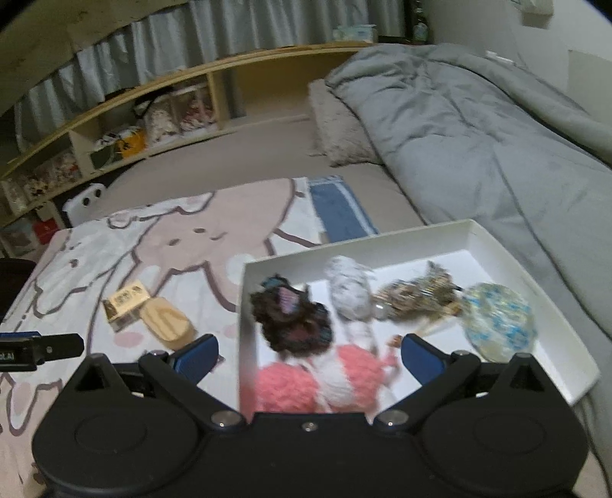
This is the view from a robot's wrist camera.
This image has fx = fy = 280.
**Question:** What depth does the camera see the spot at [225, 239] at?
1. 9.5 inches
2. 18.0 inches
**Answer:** 2. 18.0 inches

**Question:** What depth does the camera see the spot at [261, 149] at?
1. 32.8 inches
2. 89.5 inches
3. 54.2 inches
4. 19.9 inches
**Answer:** 1. 32.8 inches

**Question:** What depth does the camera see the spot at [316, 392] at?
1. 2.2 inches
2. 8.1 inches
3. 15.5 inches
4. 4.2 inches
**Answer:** 2. 8.1 inches

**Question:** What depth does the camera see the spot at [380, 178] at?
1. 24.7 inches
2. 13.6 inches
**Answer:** 1. 24.7 inches

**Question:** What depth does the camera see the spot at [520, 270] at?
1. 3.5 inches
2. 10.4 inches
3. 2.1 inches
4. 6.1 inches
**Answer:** 2. 10.4 inches

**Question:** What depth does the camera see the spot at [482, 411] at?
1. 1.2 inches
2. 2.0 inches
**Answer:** 2. 2.0 inches

